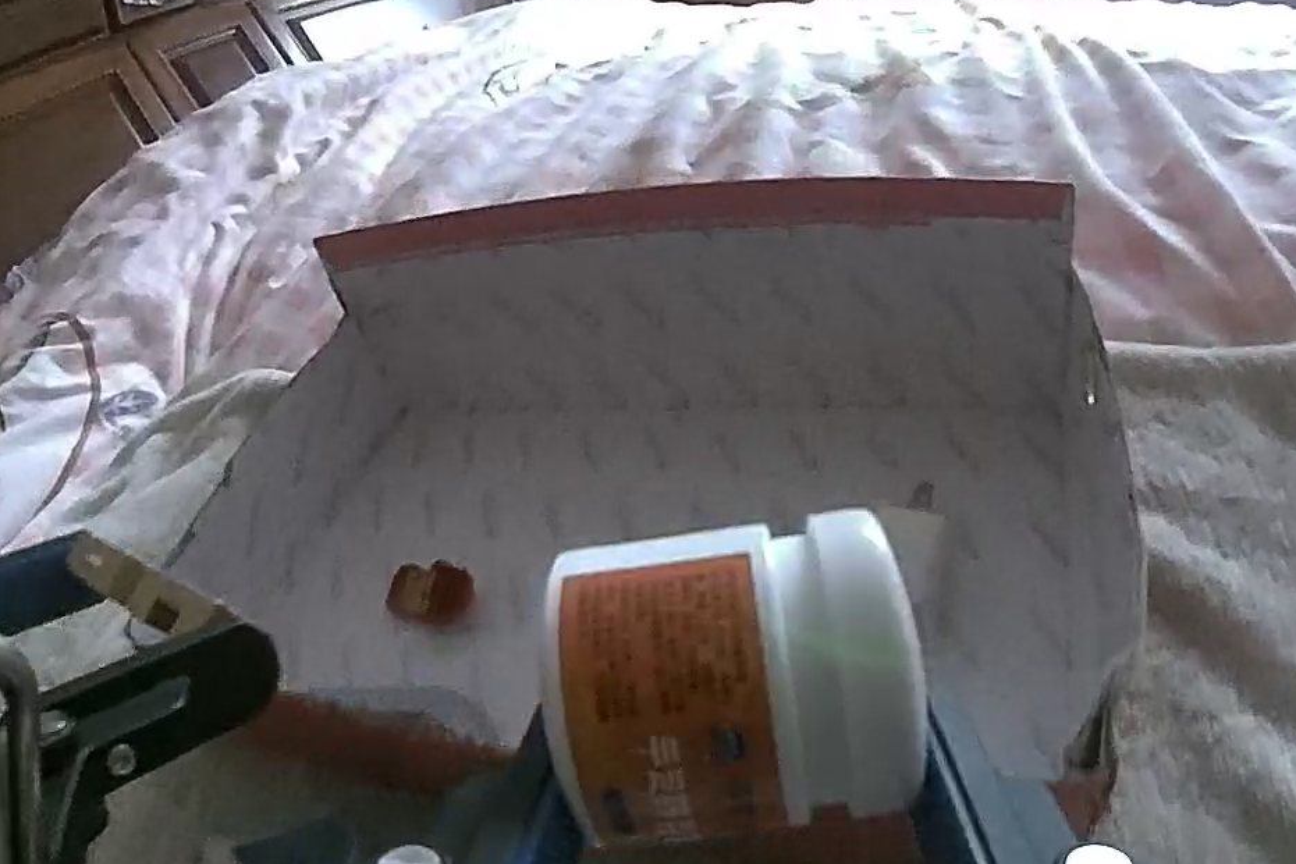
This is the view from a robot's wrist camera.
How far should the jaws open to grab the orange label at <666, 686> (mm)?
22 mm.
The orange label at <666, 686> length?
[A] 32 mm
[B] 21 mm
A
